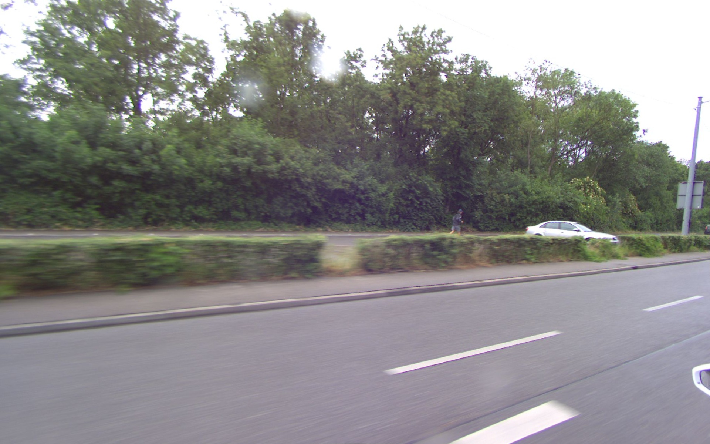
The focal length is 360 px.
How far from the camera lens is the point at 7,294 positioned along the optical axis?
18.7 feet

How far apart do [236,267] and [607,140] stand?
61246 millimetres

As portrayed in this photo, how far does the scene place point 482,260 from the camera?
11.6 metres

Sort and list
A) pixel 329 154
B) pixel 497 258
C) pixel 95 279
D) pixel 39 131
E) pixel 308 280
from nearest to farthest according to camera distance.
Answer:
pixel 95 279 < pixel 308 280 < pixel 497 258 < pixel 39 131 < pixel 329 154

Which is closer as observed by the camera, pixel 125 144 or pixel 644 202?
pixel 125 144

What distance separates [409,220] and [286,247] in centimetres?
2504

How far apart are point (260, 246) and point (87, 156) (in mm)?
16049

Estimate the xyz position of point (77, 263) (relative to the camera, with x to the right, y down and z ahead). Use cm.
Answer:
(-472, 63, 612)

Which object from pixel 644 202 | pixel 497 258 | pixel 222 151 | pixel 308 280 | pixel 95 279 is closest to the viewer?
pixel 95 279

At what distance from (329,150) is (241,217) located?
33.3ft

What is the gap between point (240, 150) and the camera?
2296 centimetres

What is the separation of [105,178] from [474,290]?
21093mm

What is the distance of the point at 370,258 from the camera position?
9312mm

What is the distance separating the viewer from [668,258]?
1599 centimetres

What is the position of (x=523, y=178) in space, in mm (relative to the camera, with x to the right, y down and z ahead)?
(16189, -4351, 35650)

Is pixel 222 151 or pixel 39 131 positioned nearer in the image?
pixel 39 131

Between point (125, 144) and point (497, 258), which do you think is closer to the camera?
point (497, 258)

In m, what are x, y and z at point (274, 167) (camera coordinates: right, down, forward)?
(-5.42, -3.58, 23.77)

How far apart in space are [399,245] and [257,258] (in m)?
3.83

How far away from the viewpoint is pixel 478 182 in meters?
38.4

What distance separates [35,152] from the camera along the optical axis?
724 inches

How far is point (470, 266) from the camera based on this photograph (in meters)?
10.7

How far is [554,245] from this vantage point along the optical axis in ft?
45.9
